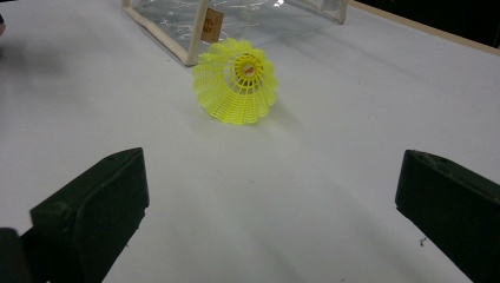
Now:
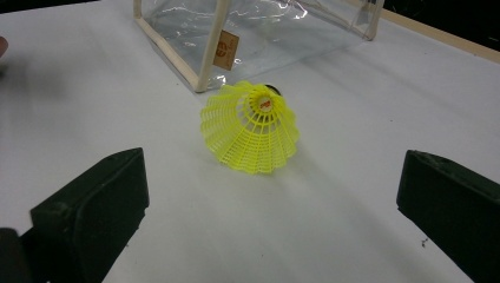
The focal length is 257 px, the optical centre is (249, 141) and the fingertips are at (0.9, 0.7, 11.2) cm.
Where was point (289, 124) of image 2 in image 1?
[269, 78]
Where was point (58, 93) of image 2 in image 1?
[57, 70]
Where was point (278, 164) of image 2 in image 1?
[262, 114]
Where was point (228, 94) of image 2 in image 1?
[216, 56]
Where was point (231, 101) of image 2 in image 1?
[219, 65]
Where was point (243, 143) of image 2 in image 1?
[231, 102]
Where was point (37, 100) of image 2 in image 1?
[37, 76]
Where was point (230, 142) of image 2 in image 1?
[219, 100]
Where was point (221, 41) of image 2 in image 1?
[207, 18]
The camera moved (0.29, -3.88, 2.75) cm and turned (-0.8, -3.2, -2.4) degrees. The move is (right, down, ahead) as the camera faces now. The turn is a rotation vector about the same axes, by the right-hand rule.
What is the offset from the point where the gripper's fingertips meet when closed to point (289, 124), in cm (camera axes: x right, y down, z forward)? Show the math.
Match in image 1: (269, 78)
Lens distortion: small
With the camera's turn undone = (269, 78) rotated by (0.8, 3.2, 2.4) degrees = (286, 75)
Parallax in y = 75 - 124 = -49 px
Pixels from centre = 75 - 141 = -66 px
Depth = (focal length × move down - pixels from centre × move ahead) / parallax = (257 × (-3.88) - (-66) × 2.75) / (-49) = (-997.16 - (-181.5)) / (-49) = -815.66 / (-49) = 16.6 cm
Right of the camera = (x - centre x) × depth / focal length = (289 - 249) × 16.6 / 257 = 2.6 cm
Down from the camera = (y - centre y) × depth / focal length = (124 - 141) × 16.6 / 257 = -1.1 cm
From the fingertips = (right, down, depth) - fingertips = (2.6, -1.1, 16.6) - (0.9, 0.7, 11.2) = (1.7, -1.8, 5.4) cm
Would closing now pinch that exact spot? no
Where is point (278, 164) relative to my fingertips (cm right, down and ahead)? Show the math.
Match in image 1: (262, 114)
Lens distortion: small
With the camera's turn undone = (262, 114) rotated by (0.8, 3.2, 2.4) degrees = (278, 111)
Parallax in y = 111 - 164 = -53 px
Pixels from centre = 111 - 141 = -30 px
Depth = (focal length × move down - pixels from centre × move ahead) / parallax = (257 × (-3.88) - (-30) × 2.75) / (-53) = (-997.16 - (-82.5)) / (-53) = -914.66 / (-53) = 17.3 cm
Right of the camera = (x - centre x) × depth / focal length = (278 - 249) × 17.3 / 257 = 2.0 cm
Down from the camera = (y - centre y) × depth / focal length = (164 - 141) × 17.3 / 257 = 1.5 cm
From the fingertips = (right, down, depth) - fingertips = (2.0, 1.5, 17.3) - (0.9, 0.7, 11.2) = (1.1, 0.8, 6.1) cm
Would closing now pinch that exact spot? no
